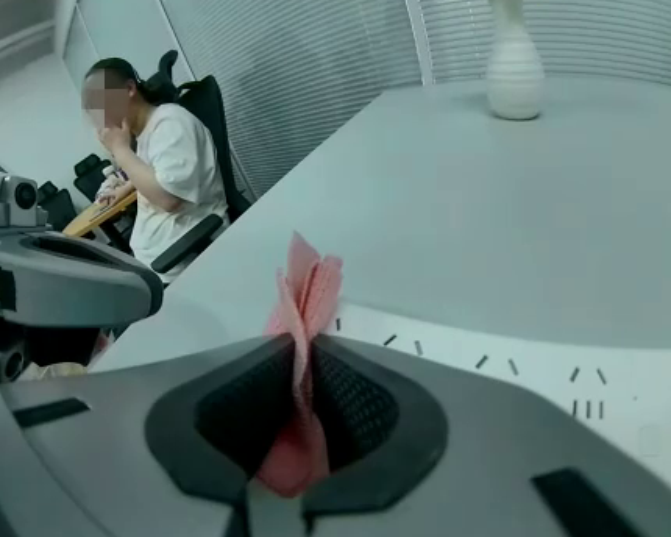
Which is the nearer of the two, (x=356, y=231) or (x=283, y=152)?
(x=356, y=231)

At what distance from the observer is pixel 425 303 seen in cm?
15.0

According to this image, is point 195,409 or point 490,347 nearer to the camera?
point 195,409

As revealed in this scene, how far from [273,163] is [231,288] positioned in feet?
3.900

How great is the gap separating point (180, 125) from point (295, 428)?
786 millimetres

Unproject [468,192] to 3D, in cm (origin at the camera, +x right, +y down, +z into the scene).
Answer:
(13.1, -6.9, 20.9)

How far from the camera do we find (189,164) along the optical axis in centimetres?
56.7

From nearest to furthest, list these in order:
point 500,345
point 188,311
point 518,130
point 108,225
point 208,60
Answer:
point 500,345
point 188,311
point 518,130
point 208,60
point 108,225

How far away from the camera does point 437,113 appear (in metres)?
0.393

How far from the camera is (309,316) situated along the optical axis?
10.9 centimetres

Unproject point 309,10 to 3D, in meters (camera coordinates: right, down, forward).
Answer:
(-0.066, -0.917, 0.541)

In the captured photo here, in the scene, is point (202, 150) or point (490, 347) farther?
point (202, 150)

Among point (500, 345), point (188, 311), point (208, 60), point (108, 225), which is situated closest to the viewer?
point (500, 345)

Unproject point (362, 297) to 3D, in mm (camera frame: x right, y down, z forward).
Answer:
(19, 20, 166)

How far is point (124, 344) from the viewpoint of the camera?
185 mm

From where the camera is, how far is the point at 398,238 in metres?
0.195

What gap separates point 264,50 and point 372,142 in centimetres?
86.7

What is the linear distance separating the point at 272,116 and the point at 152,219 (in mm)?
744

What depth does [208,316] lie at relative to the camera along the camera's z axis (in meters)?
0.188

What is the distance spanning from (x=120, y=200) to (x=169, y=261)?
72.4cm

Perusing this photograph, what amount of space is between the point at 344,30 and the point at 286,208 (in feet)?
2.655

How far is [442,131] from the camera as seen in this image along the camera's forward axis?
32.4cm

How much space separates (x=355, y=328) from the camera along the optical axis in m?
0.134
